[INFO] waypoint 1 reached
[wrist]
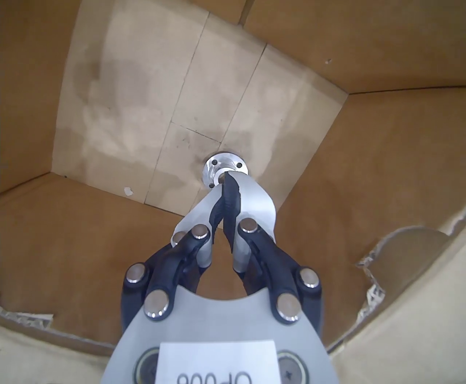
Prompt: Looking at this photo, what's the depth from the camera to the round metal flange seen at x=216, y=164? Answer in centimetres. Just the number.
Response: 20.0

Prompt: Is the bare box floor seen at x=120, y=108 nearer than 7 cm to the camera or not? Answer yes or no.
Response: no

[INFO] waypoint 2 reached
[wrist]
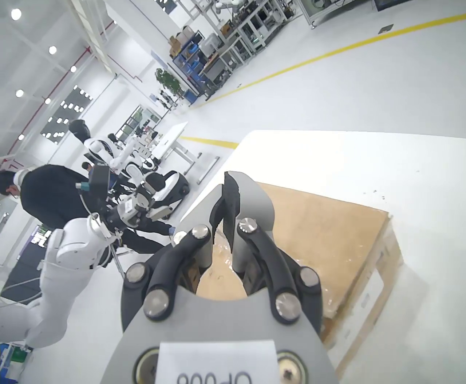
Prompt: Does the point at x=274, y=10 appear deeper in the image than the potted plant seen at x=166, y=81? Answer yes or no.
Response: no

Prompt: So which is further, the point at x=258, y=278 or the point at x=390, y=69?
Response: point at x=390, y=69

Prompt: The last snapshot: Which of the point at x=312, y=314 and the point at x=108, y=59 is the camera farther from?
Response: point at x=108, y=59

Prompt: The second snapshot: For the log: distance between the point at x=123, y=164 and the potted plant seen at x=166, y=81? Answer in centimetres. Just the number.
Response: 536.3

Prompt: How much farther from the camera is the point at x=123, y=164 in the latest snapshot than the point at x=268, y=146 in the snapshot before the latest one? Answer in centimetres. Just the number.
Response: 177.8

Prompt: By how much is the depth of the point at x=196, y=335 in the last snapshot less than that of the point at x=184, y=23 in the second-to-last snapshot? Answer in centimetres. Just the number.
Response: 10.0

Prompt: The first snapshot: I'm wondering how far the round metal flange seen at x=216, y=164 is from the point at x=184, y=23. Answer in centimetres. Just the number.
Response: 13.7

